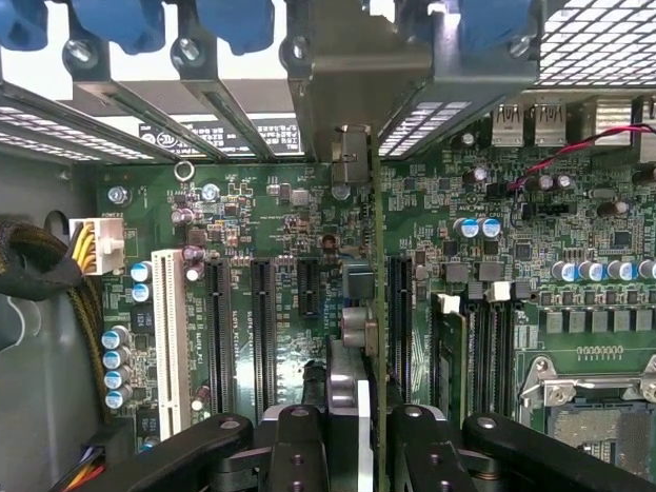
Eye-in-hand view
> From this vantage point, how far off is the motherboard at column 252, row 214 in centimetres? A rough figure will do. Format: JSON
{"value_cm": 19}
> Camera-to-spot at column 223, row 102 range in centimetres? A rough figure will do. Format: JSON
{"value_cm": 9}
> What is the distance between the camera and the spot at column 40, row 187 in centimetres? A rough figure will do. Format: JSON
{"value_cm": 16}
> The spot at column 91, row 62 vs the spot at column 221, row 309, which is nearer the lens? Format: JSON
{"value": "spot at column 91, row 62"}
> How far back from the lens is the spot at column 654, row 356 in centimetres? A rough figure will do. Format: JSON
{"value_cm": 19}
